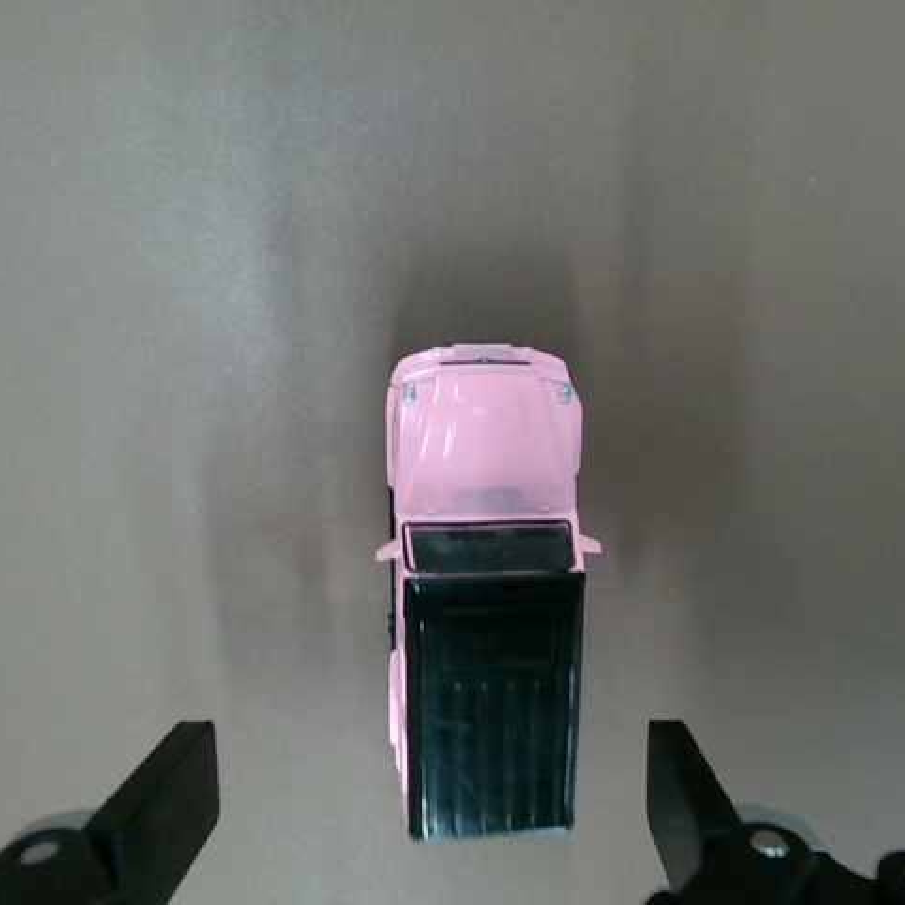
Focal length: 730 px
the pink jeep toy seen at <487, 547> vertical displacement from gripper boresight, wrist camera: 4.5 centimetres up
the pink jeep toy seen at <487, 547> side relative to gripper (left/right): right
